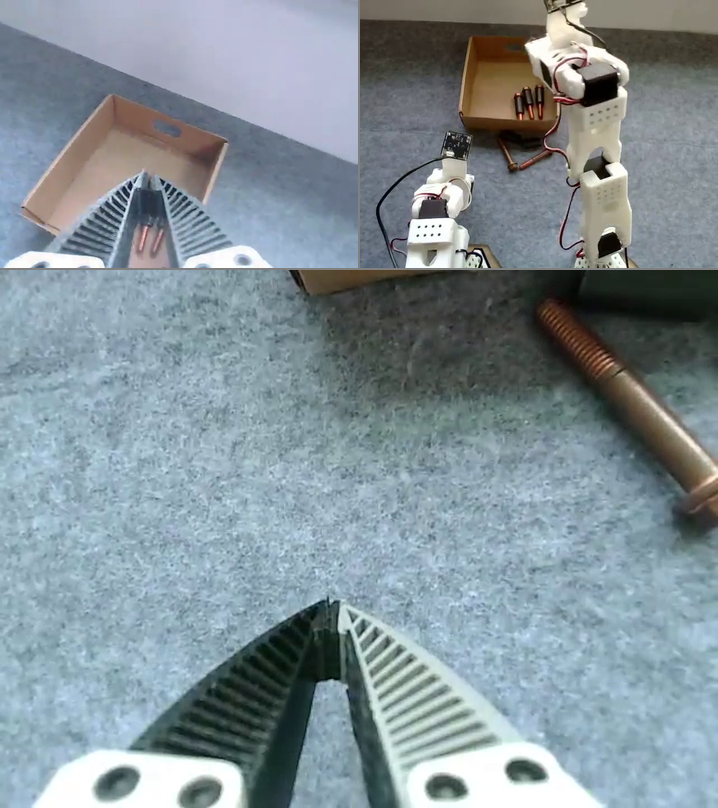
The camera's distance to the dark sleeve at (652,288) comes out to 12 centimetres.
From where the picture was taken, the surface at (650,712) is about 13 centimetres away.
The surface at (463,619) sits 13 centimetres from the camera.
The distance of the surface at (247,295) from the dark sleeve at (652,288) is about 11 centimetres.
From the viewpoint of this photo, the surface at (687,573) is 13 centimetres away.
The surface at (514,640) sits 13 centimetres from the camera.
